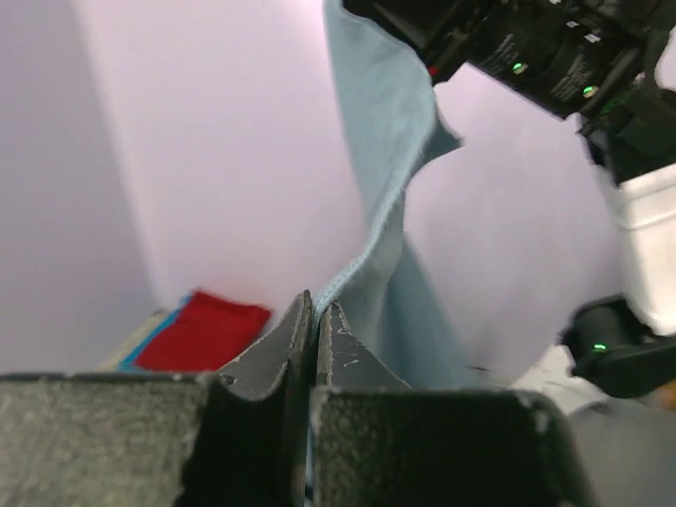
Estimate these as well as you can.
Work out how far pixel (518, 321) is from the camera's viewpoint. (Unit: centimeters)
79.1cm.
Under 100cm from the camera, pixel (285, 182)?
Yes.
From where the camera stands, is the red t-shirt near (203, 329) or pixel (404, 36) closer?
Pixel (404, 36).
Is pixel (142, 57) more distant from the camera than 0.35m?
Yes.
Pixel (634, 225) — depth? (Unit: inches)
13.8in.
